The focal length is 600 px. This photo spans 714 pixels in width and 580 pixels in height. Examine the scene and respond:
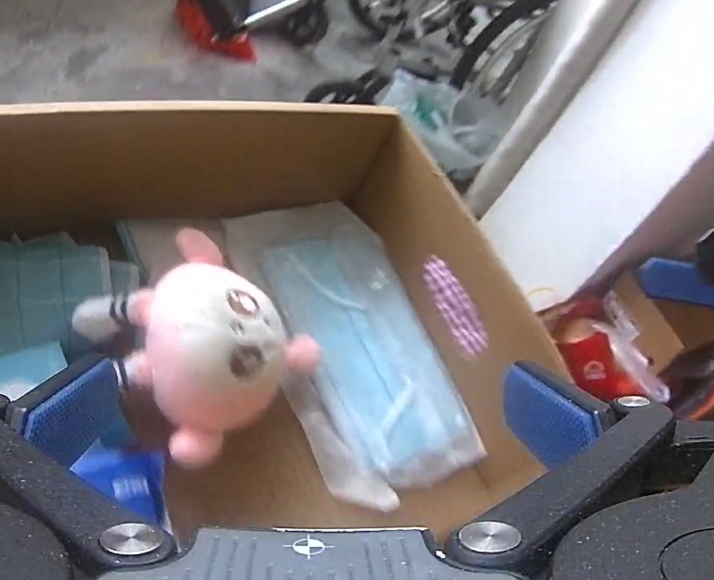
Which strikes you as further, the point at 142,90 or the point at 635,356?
the point at 142,90

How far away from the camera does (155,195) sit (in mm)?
384

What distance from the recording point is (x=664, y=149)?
36.54 inches

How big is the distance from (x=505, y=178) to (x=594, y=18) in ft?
1.314

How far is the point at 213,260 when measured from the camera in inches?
13.75

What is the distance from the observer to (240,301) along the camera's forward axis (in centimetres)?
32.0

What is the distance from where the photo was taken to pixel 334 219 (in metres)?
0.456

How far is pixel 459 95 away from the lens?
130.2 centimetres

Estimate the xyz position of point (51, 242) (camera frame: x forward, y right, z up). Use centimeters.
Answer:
(34.3, -19.0, 2.6)

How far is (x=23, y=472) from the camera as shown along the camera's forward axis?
0.074 m

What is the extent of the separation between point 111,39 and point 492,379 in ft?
4.160

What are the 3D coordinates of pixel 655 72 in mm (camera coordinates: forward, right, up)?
(910, 524, 359)

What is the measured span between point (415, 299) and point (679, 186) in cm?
73.1

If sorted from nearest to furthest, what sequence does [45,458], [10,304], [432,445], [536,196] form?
[45,458] < [10,304] < [432,445] < [536,196]

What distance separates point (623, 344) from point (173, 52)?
3.889 ft

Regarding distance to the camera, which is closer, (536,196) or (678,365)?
(678,365)

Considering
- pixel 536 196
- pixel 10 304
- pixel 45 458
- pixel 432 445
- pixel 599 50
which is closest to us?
pixel 45 458

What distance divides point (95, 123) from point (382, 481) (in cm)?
27.1

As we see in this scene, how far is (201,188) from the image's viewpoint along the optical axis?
0.400 metres

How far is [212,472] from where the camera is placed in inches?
12.52

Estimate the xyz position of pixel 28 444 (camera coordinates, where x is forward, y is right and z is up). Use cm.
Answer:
(8.1, -4.9, -2.5)

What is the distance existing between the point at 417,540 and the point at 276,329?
0.889ft

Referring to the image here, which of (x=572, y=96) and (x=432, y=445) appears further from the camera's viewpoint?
(x=572, y=96)
